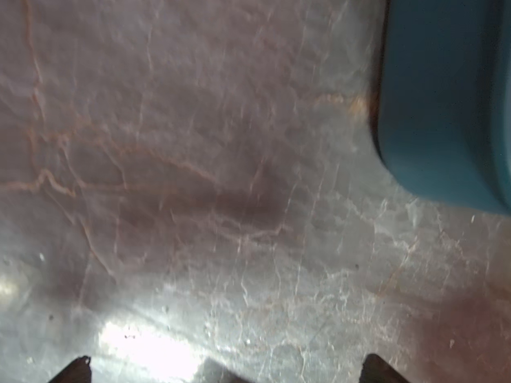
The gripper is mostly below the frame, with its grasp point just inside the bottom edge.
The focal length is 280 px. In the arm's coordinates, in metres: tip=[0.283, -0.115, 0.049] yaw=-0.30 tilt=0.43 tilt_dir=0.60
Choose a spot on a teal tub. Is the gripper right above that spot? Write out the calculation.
Teal tub: at (443, 99)
Spot straight below the gripper: (199, 314)
Gap right in the image ≈ 0.082 m
Gap up in the image ≈ 0.089 m
Image right, in the arm's axes = (cos(yaw), sin(yaw)) = (cos(-0.30), sin(-0.30)) = (0.955, -0.296)
Image up, in the arm's axes = (-sin(yaw), cos(yaw)) = (0.296, 0.955)
Move = gap right × image right + gap up × image up = 0.082 × (0.955, -0.296) + 0.089 × (0.296, 0.955) = (0.105, 0.061) m
Target = tip + move = (0.283, -0.115) + (0.105, 0.061) = (0.388, -0.054) m
Length of the move = √(0.105² + 0.061²) = 0.121 m
Lined up (within 0.02 m)? 0.121 ≥ 0.02, so no
